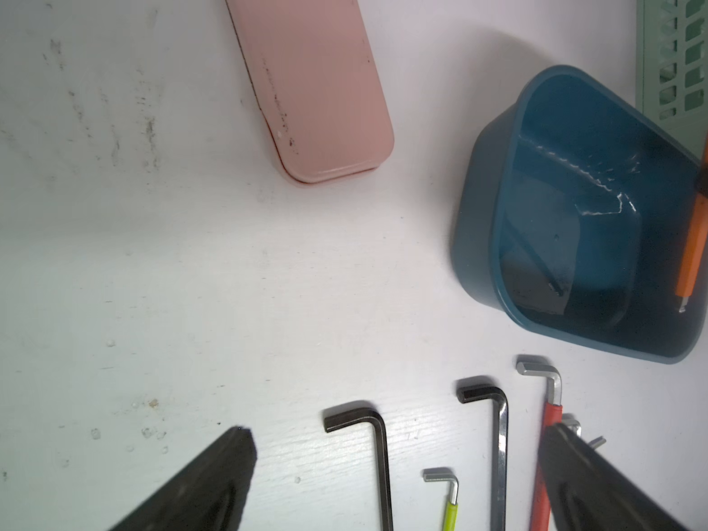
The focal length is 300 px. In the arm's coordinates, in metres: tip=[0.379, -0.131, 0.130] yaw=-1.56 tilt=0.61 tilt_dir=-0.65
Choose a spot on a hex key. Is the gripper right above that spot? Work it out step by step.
Hex key: pixel (360, 414)
Where the gripper would land: (329, 346)
Offset right in the image ~ 0.020 m
Offset up in the image ~ -0.045 m
Image right, in the arm's axes = (cos(yaw), sin(yaw)) = (cos(-1.56), sin(-1.56)) = (0.011, -1.000)
Image up, in the arm's axes = (-sin(yaw), cos(yaw)) = (1.000, 0.011)
Move = offset right * image right + offset up * image up = 0.020 * (0.011, -1.000) + (-0.045) * (1.000, 0.011) = (-0.045, -0.020) m
Target = tip + move = (0.379, -0.131) + (-0.045, -0.020) = (0.334, -0.151) m
Length of the move = sqrt((-0.045)**2 + (-0.020)**2) = 0.049 m
Lined up (within 0.02 m)? 0.049 >= 0.02, so no
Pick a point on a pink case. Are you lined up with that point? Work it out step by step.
Pink case: pixel (303, 40)
Where the gripper would land: (329, 346)
Offset right in the image ~ -0.019 m
Offset up in the image ~ 0.168 m
Image right, in the arm's axes = (cos(yaw), sin(yaw)) = (cos(-1.56), sin(-1.56)) = (0.011, -1.000)
Image up, in the arm's axes = (-sin(yaw), cos(yaw)) = (1.000, 0.011)
Move = offset right * image right + offset up * image up = -0.019 * (0.011, -1.000) + 0.168 * (1.000, 0.011) = (0.168, 0.021) m
Target = tip + move = (0.379, -0.131) + (0.168, 0.021) = (0.547, -0.110) m
Length of the move = sqrt(0.168**2 + 0.021**2) = 0.169 m
Lined up (within 0.02 m)? 0.169 >= 0.02, so no
